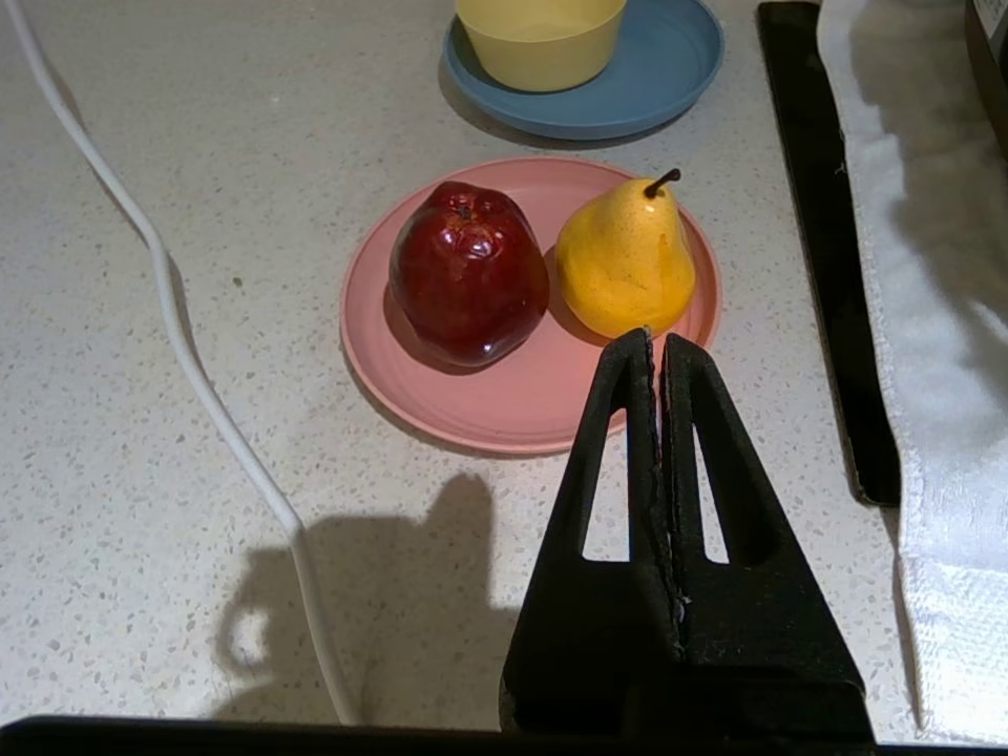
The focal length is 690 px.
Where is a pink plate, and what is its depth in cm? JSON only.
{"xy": [507, 407], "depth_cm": 34.2}
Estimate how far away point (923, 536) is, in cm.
30.7
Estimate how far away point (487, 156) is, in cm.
45.8
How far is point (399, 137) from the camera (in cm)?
46.8
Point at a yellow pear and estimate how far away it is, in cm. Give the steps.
Location: (624, 255)
Edge pixels: (557, 267), (687, 247)
Size in the image = sqrt((687 - 557)^2 + (267 - 247)^2) = 132 px
Actual size ≈ 6.5 cm
Distance = focal length * actual size / size in the image = 690 * 6.5 / 132 = 34.0 cm
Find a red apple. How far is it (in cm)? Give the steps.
Location: (469, 287)
Edge pixels: (424, 202), (516, 347)
Size in the image = sqrt((516 - 424)^2 + (347 - 202)^2) = 172 px
Actual size ≈ 7.8 cm
Distance = focal length * actual size / size in the image = 690 * 7.8 / 172 = 31.3 cm
